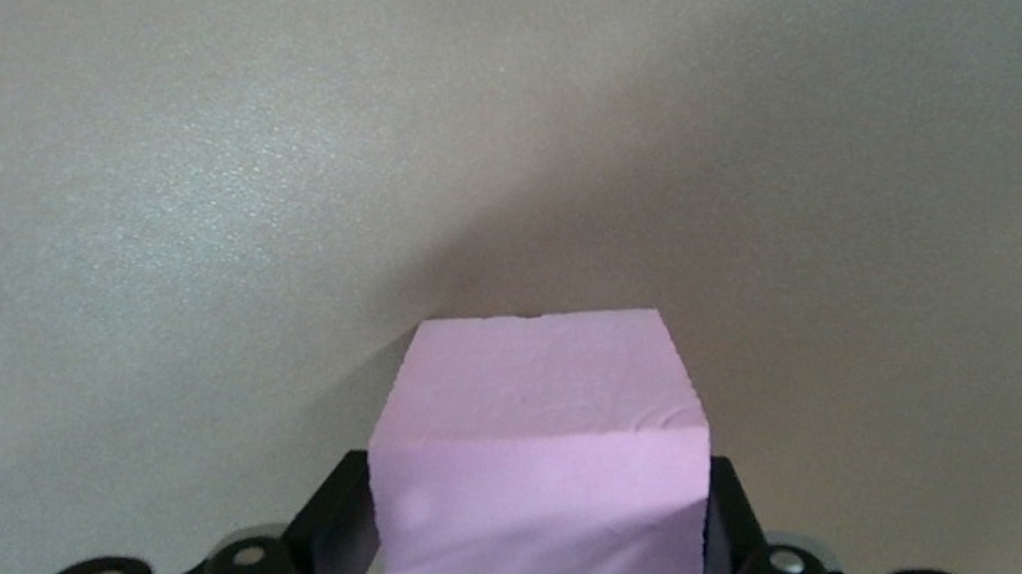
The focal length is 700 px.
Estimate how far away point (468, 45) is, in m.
0.16
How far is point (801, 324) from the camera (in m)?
0.19
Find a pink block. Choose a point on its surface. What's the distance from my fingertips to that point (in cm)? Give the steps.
Where the fingertips would meet: at (537, 503), depth ≈ 16.4 cm
Pink block: at (537, 452), depth ≈ 12.6 cm
Forward = object depth − fingertip depth = 12.6 − 16.4 = -3.8 cm
Right of the fingertips ≈ 0.2 cm
Down from the fingertips ≈ -2.4 cm
Straight-line distance = √(forward² + right² + down²) = √((-3.8)² + 0.2² + (-2.4)²) = 4.5 cm
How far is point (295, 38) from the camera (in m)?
0.16
